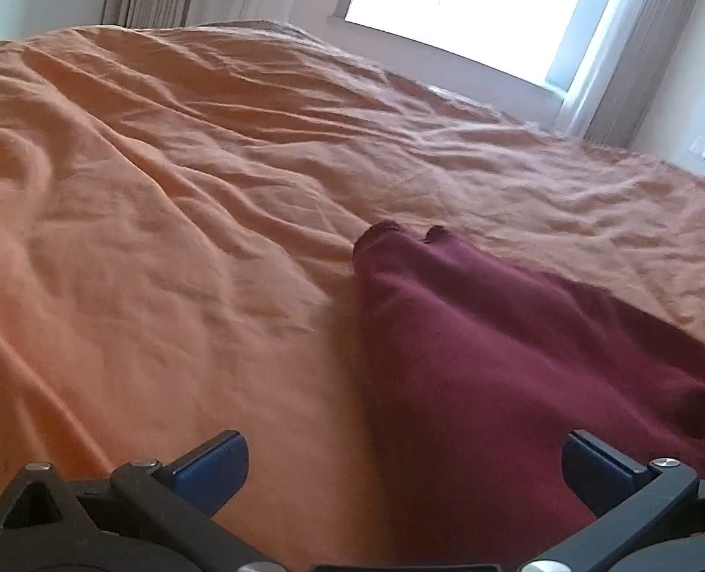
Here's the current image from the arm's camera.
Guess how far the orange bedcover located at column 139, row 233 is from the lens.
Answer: 27.1 cm
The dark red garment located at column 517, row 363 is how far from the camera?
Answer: 21.2 cm
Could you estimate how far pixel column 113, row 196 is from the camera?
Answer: 29.5 cm
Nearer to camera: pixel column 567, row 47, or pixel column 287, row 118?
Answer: pixel column 287, row 118
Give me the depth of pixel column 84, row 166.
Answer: 31.7 cm
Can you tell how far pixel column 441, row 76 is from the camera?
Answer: 258.9 cm
